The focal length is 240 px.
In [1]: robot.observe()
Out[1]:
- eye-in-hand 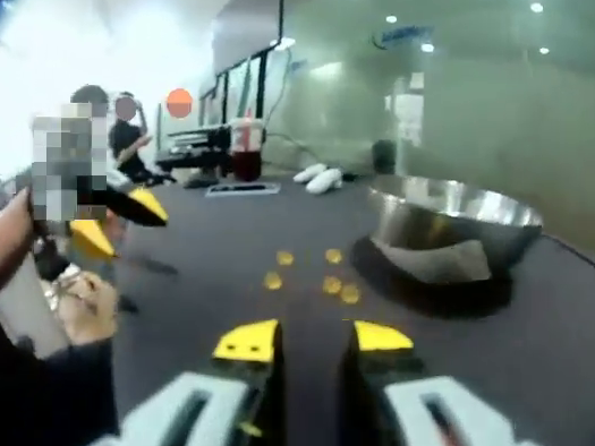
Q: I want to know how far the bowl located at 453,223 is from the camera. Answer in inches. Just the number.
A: 5.0
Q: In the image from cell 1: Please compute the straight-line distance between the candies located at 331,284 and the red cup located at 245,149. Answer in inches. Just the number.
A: 21.0
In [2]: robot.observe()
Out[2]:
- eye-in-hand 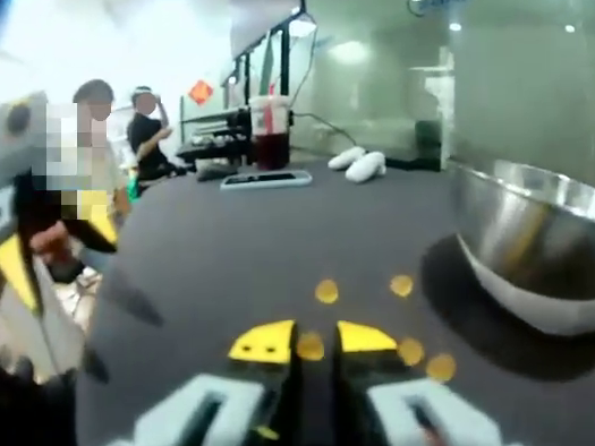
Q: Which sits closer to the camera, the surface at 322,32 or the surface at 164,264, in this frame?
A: surface at 164,264
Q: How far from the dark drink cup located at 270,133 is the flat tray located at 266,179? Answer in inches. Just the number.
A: 6.5
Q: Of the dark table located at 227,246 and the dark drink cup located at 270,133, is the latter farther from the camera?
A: yes
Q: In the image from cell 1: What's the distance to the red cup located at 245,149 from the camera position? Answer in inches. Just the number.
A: 25.2
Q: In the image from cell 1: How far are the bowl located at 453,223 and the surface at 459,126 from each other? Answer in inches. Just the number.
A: 21.6
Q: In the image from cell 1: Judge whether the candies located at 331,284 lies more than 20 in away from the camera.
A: no
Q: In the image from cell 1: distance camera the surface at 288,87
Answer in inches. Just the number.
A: 45.9
